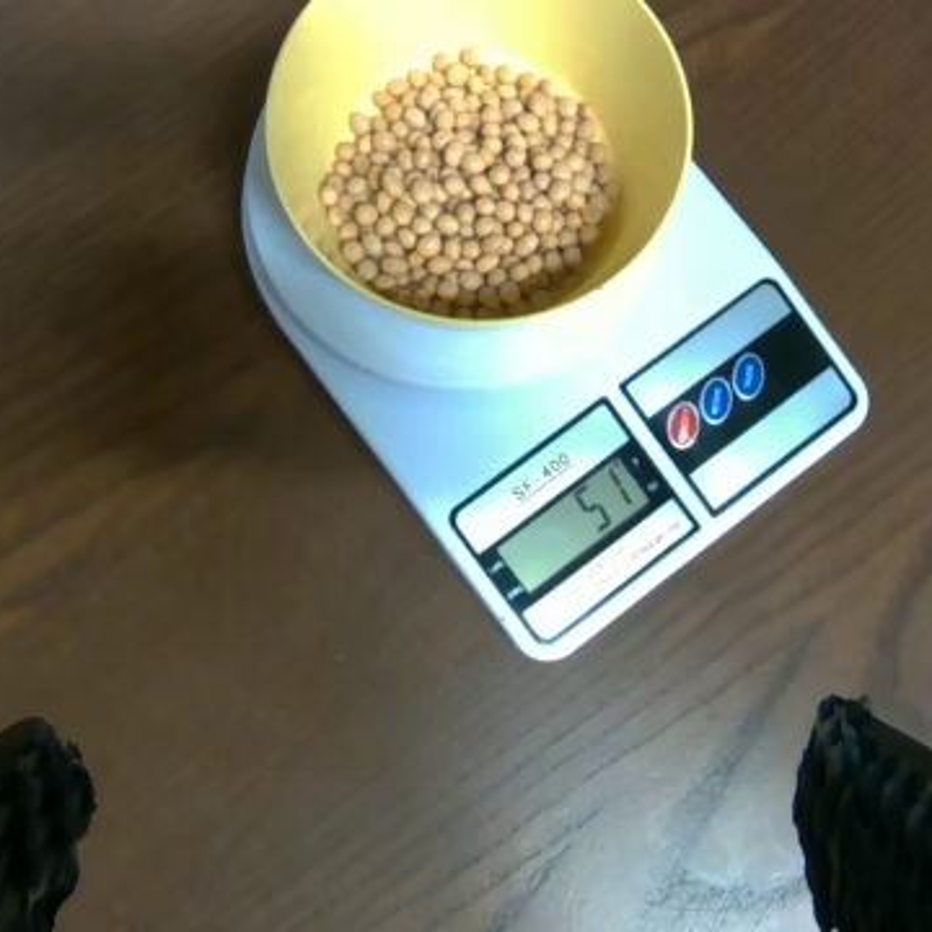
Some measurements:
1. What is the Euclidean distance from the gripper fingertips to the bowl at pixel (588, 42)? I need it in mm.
243 mm.
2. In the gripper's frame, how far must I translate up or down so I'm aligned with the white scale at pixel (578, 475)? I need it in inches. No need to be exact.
Down 2 in.
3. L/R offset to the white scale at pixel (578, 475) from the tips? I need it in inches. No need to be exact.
Right 2 in.
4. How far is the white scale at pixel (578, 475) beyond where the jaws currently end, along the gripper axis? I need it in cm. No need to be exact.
18 cm.
